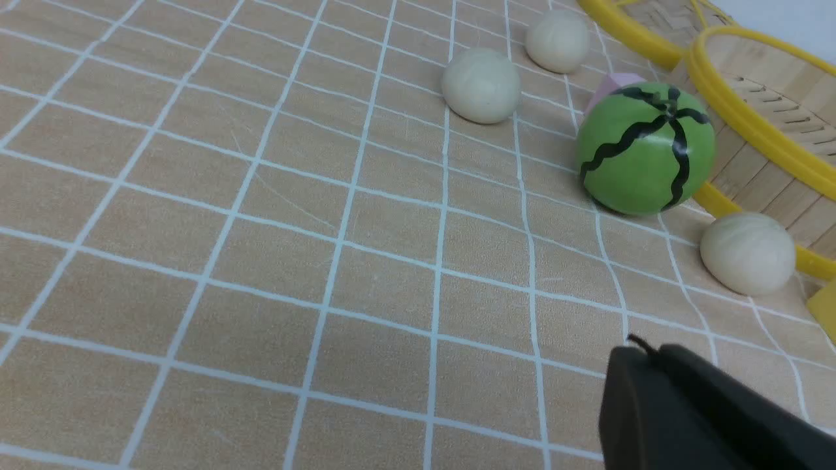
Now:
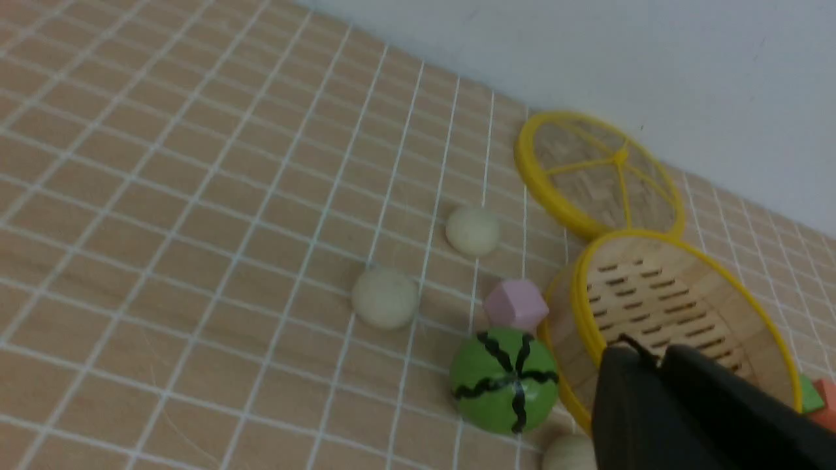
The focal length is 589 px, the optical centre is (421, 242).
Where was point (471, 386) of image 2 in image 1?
[616, 140]
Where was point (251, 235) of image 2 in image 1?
[317, 34]
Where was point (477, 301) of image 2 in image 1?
[577, 111]
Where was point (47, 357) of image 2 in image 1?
[104, 116]
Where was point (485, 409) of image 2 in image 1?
[637, 163]
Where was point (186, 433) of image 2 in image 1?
[288, 197]
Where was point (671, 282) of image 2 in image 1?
[779, 99]
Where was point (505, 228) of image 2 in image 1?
[586, 54]
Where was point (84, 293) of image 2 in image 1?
[138, 64]
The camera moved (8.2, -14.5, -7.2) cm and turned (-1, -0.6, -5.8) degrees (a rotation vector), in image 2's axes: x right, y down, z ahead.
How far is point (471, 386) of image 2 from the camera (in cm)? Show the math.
Same point in image 1: (616, 140)
Lens distortion: small
With the camera's turn undone = (616, 140) rotated by (1, 0.6, 5.8) degrees = (633, 150)
Disparity in y = 150 − 386 = -236 px
Pixels from centre = 150 − 242 = -92 px
Depth = (focal length × move down − pixels from centre × move ahead) / disparity = (589 × (-14.5) − (-92) × (-7.2)) / (-236) = (-8540.5 − 662.4) / (-236) = -9202.9 / (-236) = 39.0 cm
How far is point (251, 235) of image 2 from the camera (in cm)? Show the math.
Same point in image 1: (317, 34)
Lens distortion: small
With the camera's turn undone = (317, 34) rotated by (1, 0.6, 5.8) degrees = (345, 14)
Disparity in y = 14 − 235 = -221 px
Pixels from centre = 14 − 242 = -228 px
Depth = (focal length × move down − pixels from centre × move ahead) / disparity = (589 × (-14.5) − (-228) × (-7.2)) / (-221) = (-8540.5 − 1641.6) / (-221) = -10182.1 / (-221) = 46.1 cm
